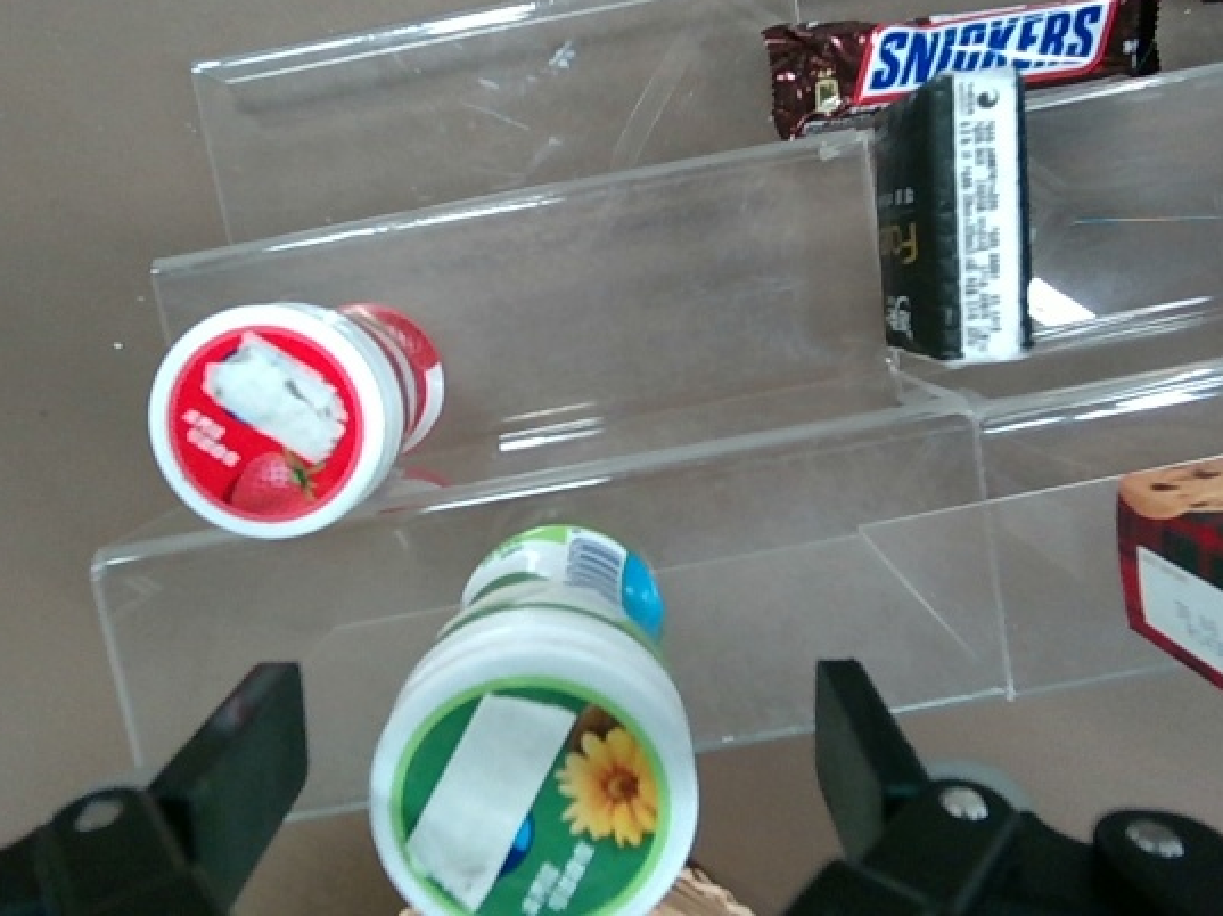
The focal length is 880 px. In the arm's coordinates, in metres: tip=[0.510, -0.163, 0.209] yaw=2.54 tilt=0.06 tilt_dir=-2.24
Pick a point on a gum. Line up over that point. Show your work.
Gum: pixel (538, 780)
Where the gripper would land: (563, 672)
Error right in the picture ~ -0.004 m
Error up in the picture ~ -0.012 m
Picture right, in the arm's axes = (cos(yaw), sin(yaw)) = (cos(2.54), sin(2.54)) = (-0.824, 0.566)
Picture up, in the arm's axes = (-sin(yaw), cos(yaw)) = (-0.566, -0.824)
Move = error right * picture right + error up * picture up = -0.004 * (-0.824, 0.566) + (-0.012) * (-0.566, -0.824) = (0.010, 0.008) m
New position = tip + move = (0.510, -0.163) + (0.010, 0.008) = (0.520, -0.155) m
Distance to move = sqrt(0.010**2 + 0.008**2) = 0.013 m
Lined up before the move (within 0.02 m)? 0.013 < 0.02, so yes
